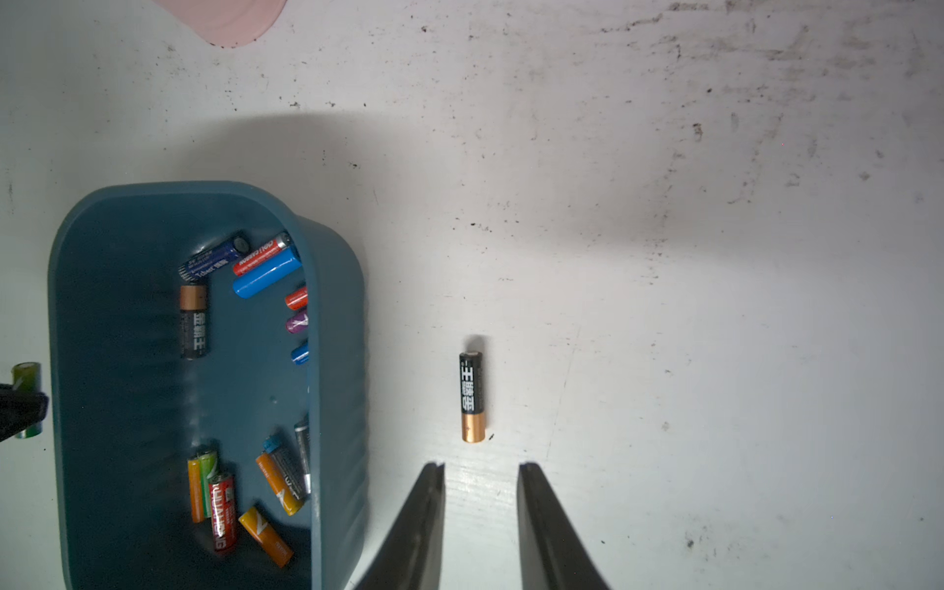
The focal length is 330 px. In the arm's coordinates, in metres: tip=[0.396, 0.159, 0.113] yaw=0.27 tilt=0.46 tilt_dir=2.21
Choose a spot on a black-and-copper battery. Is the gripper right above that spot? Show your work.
Black-and-copper battery: pixel (470, 359)
Where the gripper would land: (506, 378)
Error right in the image ≈ -0.019 m
Error up in the image ≈ 0.013 m
Image right, in the arm's axes = (cos(yaw), sin(yaw)) = (cos(0.27), sin(0.27)) = (0.964, 0.267)
Image up, in the arm's axes = (-sin(yaw), cos(yaw)) = (-0.267, 0.964)
Move = error right · image right + error up · image up = -0.019 · (0.964, 0.267) + 0.013 · (-0.267, 0.964) = (-0.022, 0.007) m
New position = tip + move = (0.396, 0.159) + (-0.022, 0.007) = (0.374, 0.166) m
Distance to move = √((-0.022)² + 0.007²) = 0.023 m
Lined up (within 0.02 m)? 0.023 ≥ 0.02, so no
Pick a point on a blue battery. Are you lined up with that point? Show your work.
Blue battery: pixel (231, 250)
Where the gripper would land: (506, 378)
Error right in the image ≈ -0.177 m
Error up in the image ≈ 0.073 m
Image right, in the arm's axes = (cos(yaw), sin(yaw)) = (cos(0.27), sin(0.27)) = (0.964, 0.267)
Image up, in the arm's axes = (-sin(yaw), cos(yaw)) = (-0.267, 0.964)
Move = error right · image right + error up · image up = -0.177 · (0.964, 0.267) + 0.073 · (-0.267, 0.964) = (-0.190, 0.023) m
New position = tip + move = (0.396, 0.159) + (-0.190, 0.023) = (0.206, 0.182) m
Distance to move = √((-0.190)² + 0.023²) = 0.191 m
Lined up (within 0.02 m)? 0.191 ≥ 0.02, so no
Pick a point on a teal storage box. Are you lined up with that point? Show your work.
Teal storage box: pixel (139, 402)
Where the gripper would land: (506, 378)
Error right in the image ≈ -0.234 m
Error up in the image ≈ -0.019 m
Image right, in the arm's axes = (cos(yaw), sin(yaw)) = (cos(0.27), sin(0.27)) = (0.964, 0.267)
Image up, in the arm's axes = (-sin(yaw), cos(yaw)) = (-0.267, 0.964)
Move = error right · image right + error up · image up = -0.234 · (0.964, 0.267) + (-0.019) · (-0.267, 0.964) = (-0.221, -0.081) m
New position = tip + move = (0.396, 0.159) + (-0.221, -0.081) = (0.175, 0.078) m
Distance to move = √((-0.221)² + (-0.081)²) = 0.235 m
Lined up (within 0.02 m)? 0.235 ≥ 0.02, so no
